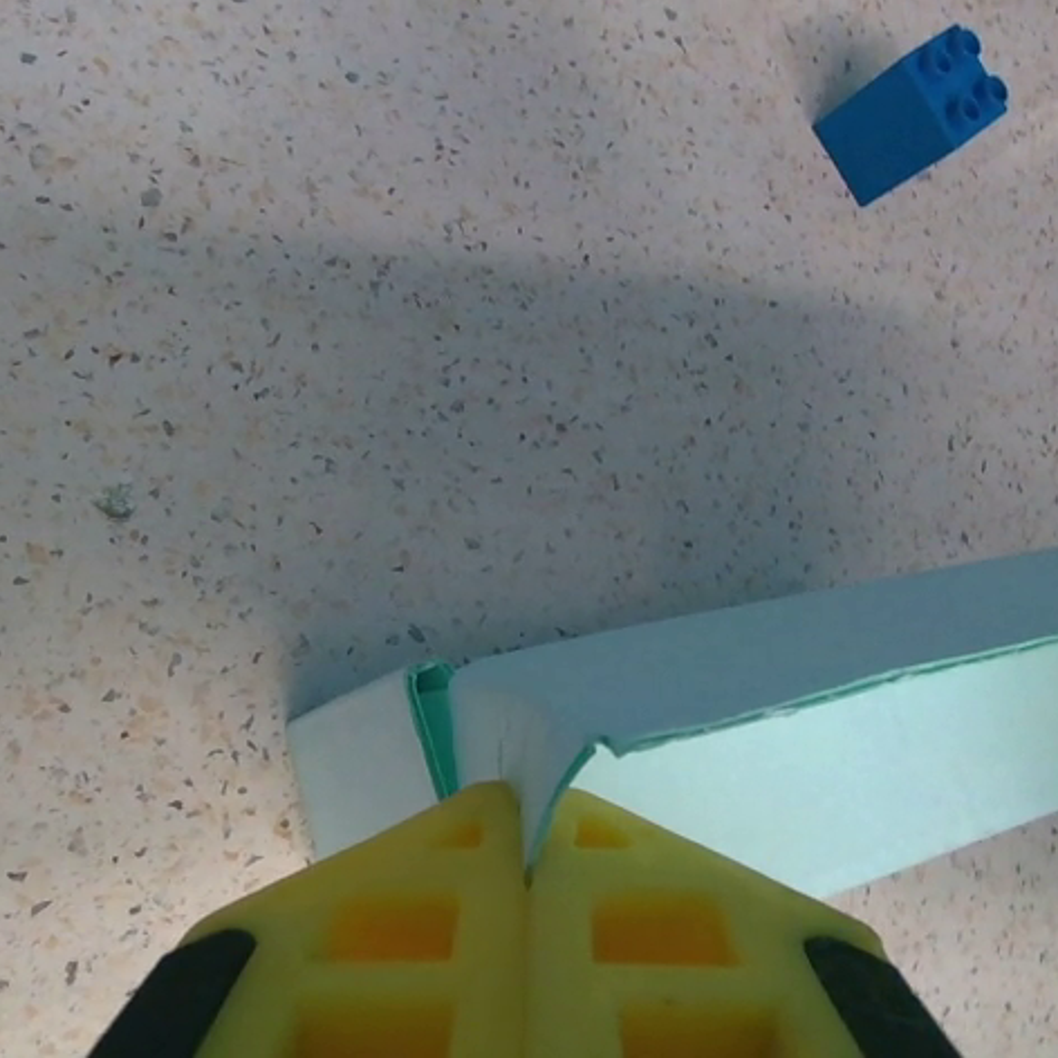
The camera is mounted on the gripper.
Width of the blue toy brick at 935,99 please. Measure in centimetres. 3.1
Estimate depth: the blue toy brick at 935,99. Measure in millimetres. 256
